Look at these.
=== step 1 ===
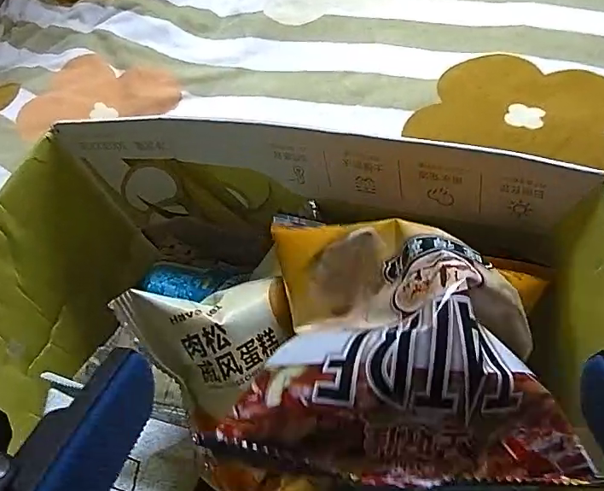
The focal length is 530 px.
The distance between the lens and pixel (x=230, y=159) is 22.1cm.
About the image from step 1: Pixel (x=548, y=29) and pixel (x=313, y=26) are 32.2cm apart.
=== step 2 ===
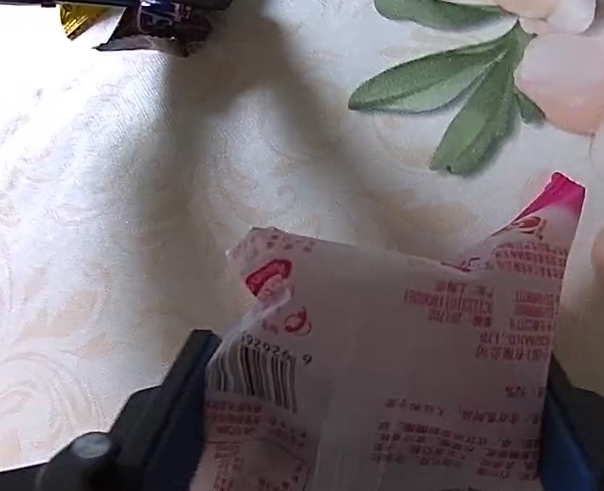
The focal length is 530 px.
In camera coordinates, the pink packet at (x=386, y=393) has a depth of 8.9cm.
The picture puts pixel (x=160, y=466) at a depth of 8.1cm.
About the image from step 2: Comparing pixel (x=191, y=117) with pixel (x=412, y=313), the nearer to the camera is pixel (x=412, y=313).
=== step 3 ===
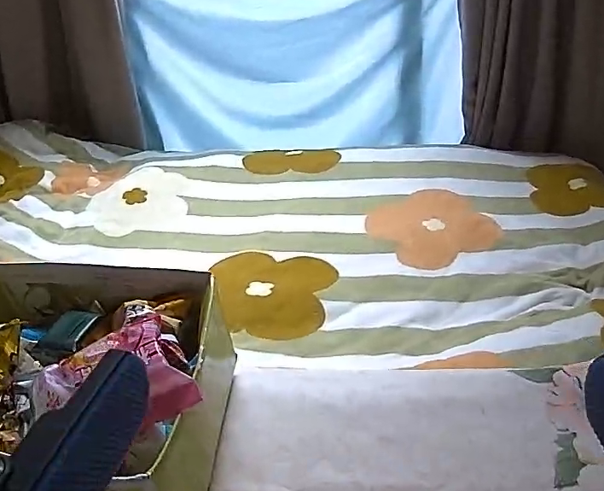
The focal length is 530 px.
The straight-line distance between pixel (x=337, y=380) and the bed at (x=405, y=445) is 9.6cm.
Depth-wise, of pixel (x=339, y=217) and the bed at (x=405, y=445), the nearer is the bed at (x=405, y=445).
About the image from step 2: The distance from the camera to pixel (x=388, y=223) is 12.4cm.
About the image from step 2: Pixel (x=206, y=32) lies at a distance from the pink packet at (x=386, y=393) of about 11.8cm.
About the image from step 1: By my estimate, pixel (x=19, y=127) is 62.8cm from the camera.
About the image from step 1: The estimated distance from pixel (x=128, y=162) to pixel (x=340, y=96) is 39.0cm.
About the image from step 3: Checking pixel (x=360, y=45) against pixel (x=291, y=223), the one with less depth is pixel (x=291, y=223).
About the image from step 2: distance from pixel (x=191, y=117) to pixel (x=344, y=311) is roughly 8.4cm
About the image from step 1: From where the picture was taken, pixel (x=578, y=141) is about 47.3cm away.
